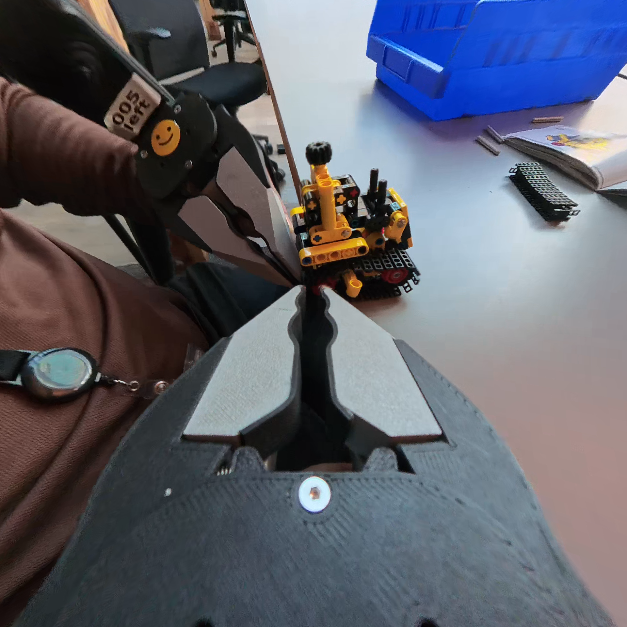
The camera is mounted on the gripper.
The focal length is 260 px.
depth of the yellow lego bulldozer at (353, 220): 15.2 cm.
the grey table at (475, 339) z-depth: 15.8 cm.
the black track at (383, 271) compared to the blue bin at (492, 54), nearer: The black track.
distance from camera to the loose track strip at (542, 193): 23.0 cm.
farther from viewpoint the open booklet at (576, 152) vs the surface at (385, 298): The open booklet at (576, 152).
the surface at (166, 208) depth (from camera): 19.4 cm.
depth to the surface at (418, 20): 39.5 cm.
